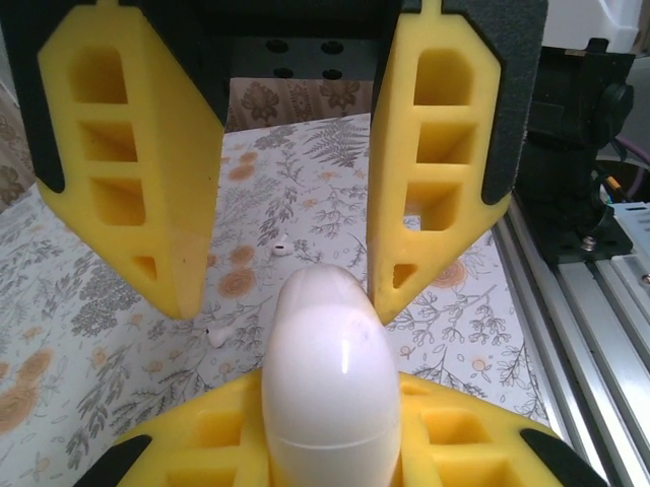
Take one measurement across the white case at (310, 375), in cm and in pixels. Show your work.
Real size ≈ 2.1 cm
Edge pixels: (262, 375), (398, 375)
Size in the image = 398 − 262 = 136 px
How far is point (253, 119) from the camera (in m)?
0.709
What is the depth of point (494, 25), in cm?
6.9
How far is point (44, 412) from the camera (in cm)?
33.3
